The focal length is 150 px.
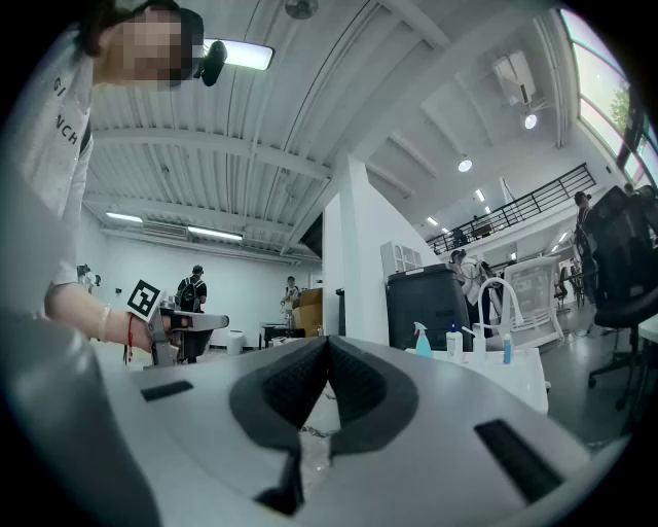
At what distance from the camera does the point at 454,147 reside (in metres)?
3.175

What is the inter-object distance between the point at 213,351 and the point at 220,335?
45.2cm

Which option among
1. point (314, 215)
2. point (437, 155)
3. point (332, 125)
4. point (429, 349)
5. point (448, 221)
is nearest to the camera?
point (429, 349)

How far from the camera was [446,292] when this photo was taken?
2.798 ft

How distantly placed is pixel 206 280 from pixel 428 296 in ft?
15.320

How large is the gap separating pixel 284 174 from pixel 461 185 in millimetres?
6019

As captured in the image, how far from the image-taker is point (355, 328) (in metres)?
1.024

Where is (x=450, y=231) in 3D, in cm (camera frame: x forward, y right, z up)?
(505.0, 476.6, 120.3)

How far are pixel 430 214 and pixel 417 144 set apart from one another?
3087mm

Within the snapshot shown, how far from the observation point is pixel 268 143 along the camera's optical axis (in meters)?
1.539

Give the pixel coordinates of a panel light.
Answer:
[238,54]

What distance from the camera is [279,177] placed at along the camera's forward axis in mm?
2066

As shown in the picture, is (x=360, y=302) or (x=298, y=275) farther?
(x=298, y=275)

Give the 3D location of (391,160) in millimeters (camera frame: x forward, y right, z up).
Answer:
(3726, 1771, 2868)

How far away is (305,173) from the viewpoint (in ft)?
5.902

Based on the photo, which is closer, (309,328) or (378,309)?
(378,309)

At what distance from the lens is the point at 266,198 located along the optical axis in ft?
8.124

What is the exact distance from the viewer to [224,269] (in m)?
3.782
